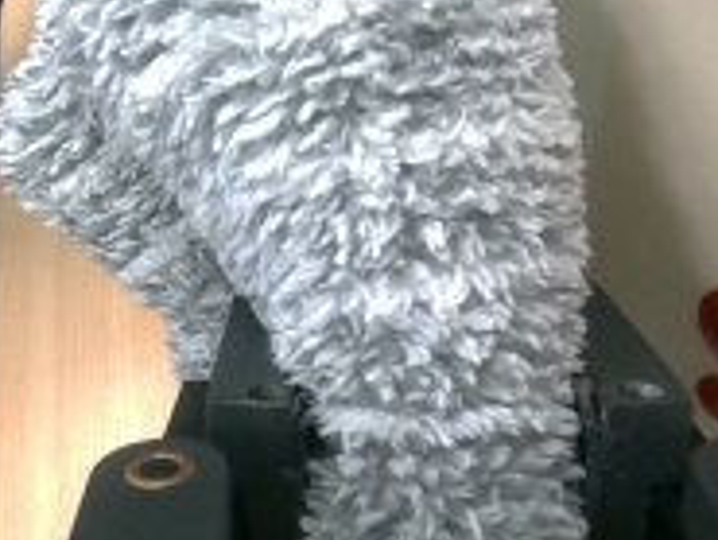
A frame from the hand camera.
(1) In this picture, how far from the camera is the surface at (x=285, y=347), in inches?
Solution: 3.2 inches or so.
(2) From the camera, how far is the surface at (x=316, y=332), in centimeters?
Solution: The camera is 7.9 centimeters from the surface at (x=316, y=332).
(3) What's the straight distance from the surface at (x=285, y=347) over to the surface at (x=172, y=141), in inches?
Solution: Around 0.9 inches, point to point.
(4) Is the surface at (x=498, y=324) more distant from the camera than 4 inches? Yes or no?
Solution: No
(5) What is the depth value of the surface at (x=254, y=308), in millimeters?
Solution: 86 millimeters or so.
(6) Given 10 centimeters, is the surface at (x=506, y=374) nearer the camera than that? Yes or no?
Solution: Yes
